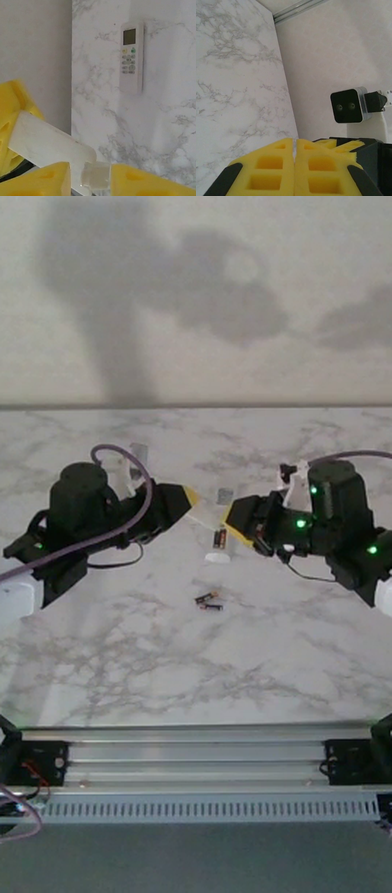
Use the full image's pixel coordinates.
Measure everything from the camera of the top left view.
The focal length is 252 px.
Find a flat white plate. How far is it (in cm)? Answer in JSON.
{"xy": [48, 140], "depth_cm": 11.1}
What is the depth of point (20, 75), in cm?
72.1
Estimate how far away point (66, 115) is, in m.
0.78
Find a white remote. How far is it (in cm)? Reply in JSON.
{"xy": [131, 57], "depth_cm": 44.8}
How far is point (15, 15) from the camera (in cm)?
71.6
